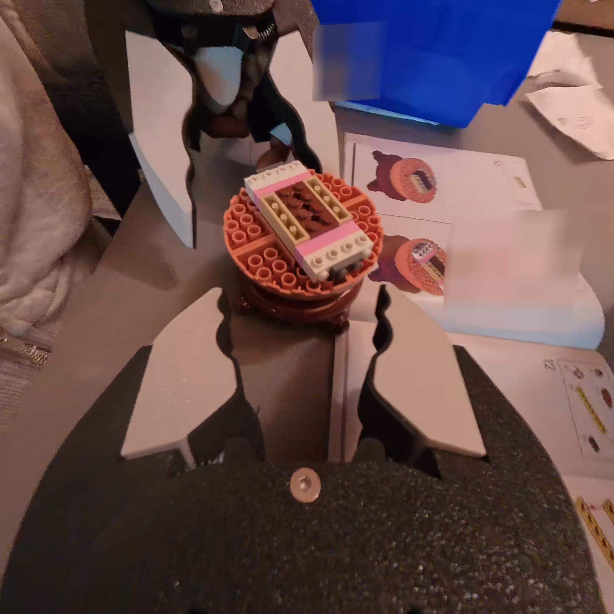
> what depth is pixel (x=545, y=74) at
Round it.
About 12 in.
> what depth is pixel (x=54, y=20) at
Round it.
About 7 in.
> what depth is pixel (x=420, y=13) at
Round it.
About 8 in.
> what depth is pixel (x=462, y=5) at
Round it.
About 7 in.
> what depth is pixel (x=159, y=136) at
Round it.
About 5 in.
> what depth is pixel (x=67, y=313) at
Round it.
About 6 in.
